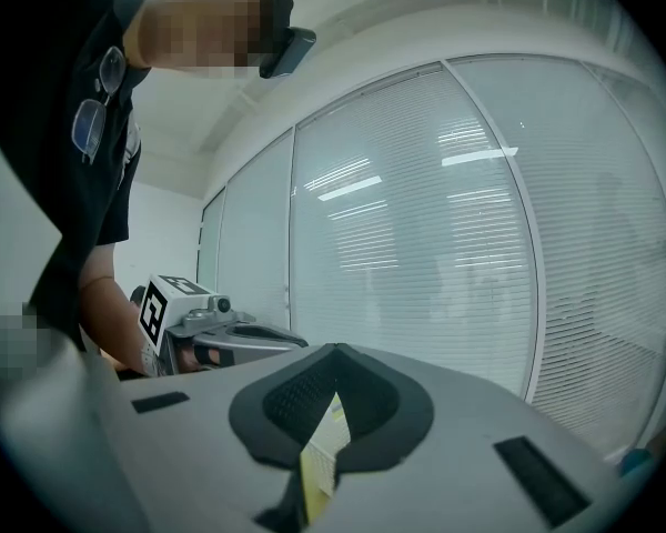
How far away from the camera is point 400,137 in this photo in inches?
24.55

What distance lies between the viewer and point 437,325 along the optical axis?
1.748 ft

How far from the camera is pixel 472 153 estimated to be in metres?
0.46

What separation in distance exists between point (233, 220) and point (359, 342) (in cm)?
143.1

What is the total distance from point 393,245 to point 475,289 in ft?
1.12

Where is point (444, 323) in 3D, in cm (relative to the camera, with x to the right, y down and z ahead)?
(39.8, 20.8, 52.1)

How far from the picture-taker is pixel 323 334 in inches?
31.06

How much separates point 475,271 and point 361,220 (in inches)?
19.35

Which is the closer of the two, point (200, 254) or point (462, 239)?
point (462, 239)

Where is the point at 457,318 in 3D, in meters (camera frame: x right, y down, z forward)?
(0.437, 0.185, 0.497)

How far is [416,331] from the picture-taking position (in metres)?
0.57

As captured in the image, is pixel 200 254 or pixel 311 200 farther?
pixel 200 254

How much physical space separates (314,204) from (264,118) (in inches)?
55.30

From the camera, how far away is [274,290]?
97.1 cm

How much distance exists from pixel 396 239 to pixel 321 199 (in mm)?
450

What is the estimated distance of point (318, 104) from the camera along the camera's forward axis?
0.90 metres

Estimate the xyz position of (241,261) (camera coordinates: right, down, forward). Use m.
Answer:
(-0.718, -0.035, 1.223)

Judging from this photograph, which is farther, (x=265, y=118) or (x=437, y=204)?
(x=265, y=118)

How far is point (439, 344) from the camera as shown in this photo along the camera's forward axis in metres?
0.53

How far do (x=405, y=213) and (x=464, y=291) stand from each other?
363 millimetres

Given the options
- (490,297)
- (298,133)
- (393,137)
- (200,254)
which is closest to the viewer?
(490,297)

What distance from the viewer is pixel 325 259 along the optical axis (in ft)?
2.63

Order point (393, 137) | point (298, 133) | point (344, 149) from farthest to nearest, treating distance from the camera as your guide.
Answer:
1. point (298, 133)
2. point (344, 149)
3. point (393, 137)
